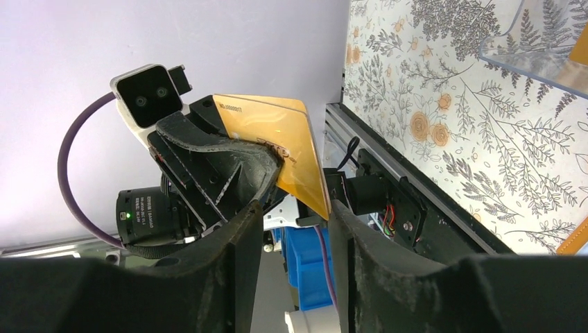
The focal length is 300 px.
Query: Identify whether the gold card at (270, 124) is left or right of the gripper in the image. Tell me briefly.
Result: From what I can see, left.
Query: What's the depth of the gold card at (270, 124) in this frame? Answer in a sentence.
Result: Its depth is about 143 mm.
